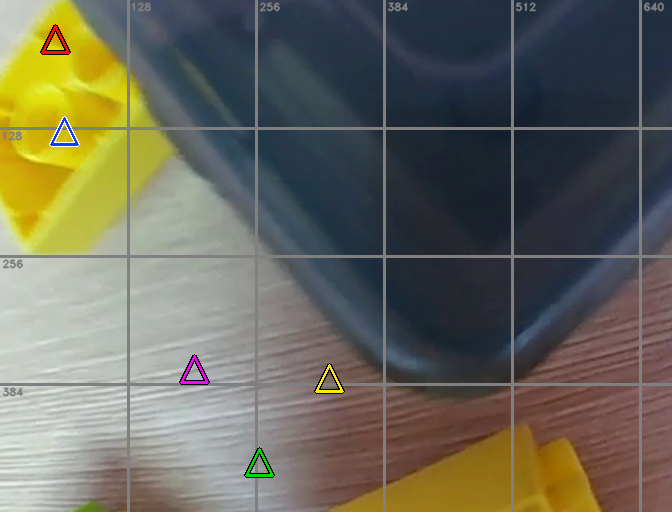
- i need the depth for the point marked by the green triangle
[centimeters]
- about 11.5 centimeters
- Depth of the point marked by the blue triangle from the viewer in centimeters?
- about 10.0 centimeters
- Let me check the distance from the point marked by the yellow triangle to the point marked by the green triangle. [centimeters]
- about 2.2 centimeters
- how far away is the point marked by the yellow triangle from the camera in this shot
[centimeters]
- about 11.2 centimeters
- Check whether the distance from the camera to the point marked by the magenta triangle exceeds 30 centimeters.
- no
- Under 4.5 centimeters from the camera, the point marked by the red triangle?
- no
